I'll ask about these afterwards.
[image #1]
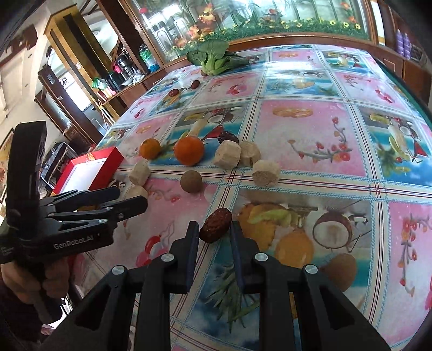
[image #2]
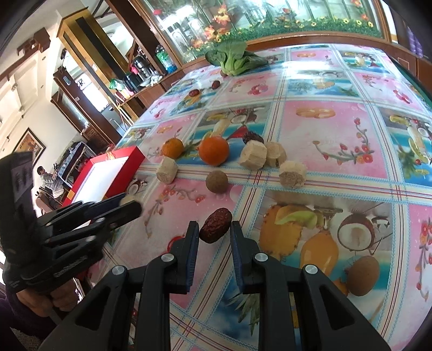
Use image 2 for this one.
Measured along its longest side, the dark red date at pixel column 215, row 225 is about 29 millimetres.
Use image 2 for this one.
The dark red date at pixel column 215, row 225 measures 17 millimetres across.
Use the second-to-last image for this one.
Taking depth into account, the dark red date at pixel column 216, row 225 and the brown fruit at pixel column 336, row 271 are 94 millimetres apart.
